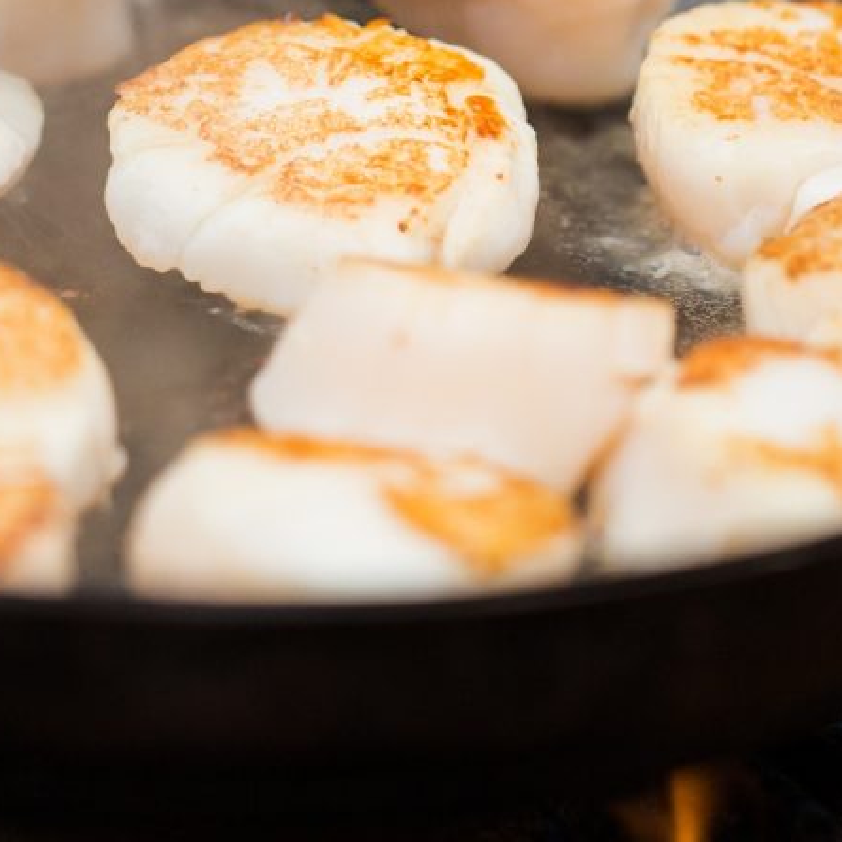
What does the scallop at <339, 523> measure lengthwise? Round it. Use a full sentence.
The longest visible dimension of the scallop at <339, 523> is 0.04 m.

What distance separates the scallop at <339, 523> from the camera? Round it. Use a full sentence.
Relative to the camera, the scallop at <339, 523> sits at a depth of 0.27 m.

